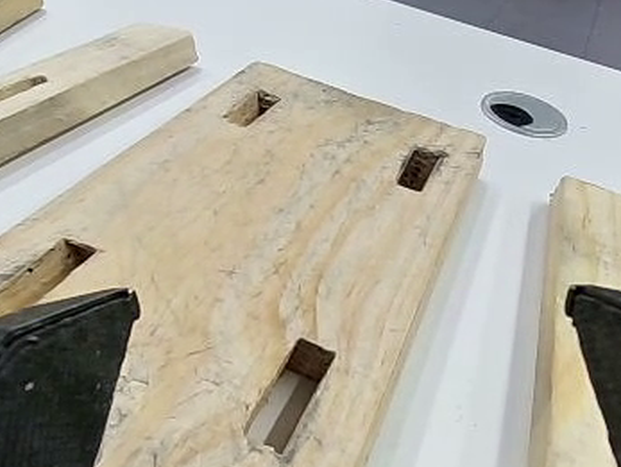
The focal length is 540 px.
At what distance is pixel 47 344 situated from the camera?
0.075 meters

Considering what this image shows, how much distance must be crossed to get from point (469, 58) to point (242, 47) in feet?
0.565

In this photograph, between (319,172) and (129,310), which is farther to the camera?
(319,172)

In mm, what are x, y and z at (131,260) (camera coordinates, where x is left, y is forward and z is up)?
(60, 190, -9)

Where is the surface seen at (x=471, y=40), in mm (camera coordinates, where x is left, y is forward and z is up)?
(-133, 448, 158)

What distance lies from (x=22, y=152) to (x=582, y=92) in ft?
1.207

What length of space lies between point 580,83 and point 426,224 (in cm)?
27.1

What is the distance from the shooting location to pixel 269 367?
16.1cm

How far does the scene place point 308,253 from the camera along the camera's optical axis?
0.660ft

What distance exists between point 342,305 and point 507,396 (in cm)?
7.1

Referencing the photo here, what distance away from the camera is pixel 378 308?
184 millimetres

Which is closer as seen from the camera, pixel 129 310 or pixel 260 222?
pixel 129 310

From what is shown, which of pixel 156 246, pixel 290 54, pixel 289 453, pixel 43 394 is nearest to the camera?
pixel 43 394

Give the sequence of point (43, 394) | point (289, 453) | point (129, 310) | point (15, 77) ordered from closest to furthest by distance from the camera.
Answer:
point (43, 394), point (129, 310), point (289, 453), point (15, 77)

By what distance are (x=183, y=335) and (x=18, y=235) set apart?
71mm

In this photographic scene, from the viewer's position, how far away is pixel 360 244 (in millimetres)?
209

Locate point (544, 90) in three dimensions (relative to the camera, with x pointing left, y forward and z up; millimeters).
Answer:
(-173, 395, 105)

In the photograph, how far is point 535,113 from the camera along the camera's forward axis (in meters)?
0.364

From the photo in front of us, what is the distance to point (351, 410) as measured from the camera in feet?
0.501

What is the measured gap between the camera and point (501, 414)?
185 mm

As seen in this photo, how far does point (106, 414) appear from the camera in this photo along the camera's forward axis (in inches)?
3.49

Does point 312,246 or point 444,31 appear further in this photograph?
point 444,31

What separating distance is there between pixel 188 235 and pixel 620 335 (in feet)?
0.508
